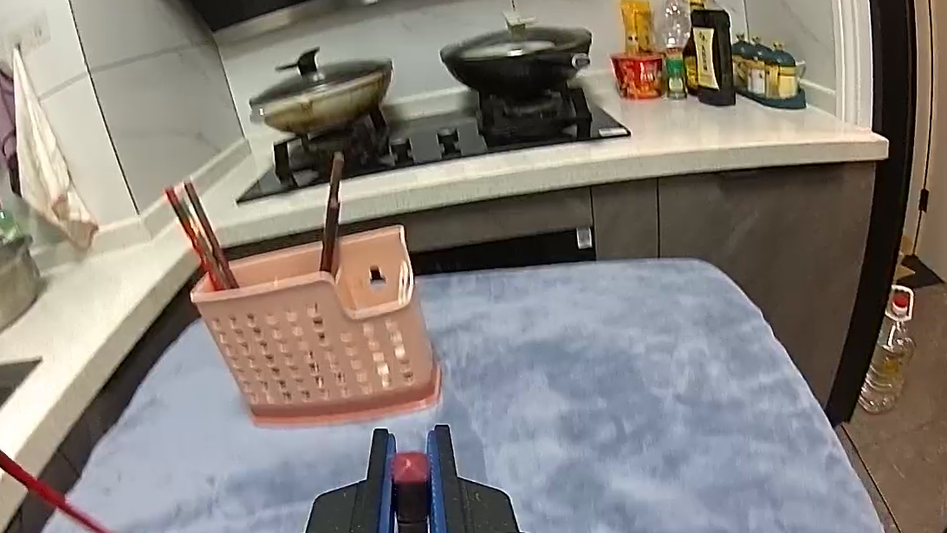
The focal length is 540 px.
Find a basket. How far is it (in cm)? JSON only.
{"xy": [315, 347], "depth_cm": 43.9}
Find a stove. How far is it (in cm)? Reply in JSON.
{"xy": [296, 155], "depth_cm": 112.6}
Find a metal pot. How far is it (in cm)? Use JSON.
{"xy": [330, 97], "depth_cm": 98.7}
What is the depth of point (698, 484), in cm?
31.3
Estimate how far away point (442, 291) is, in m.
0.637
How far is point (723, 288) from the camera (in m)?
0.511
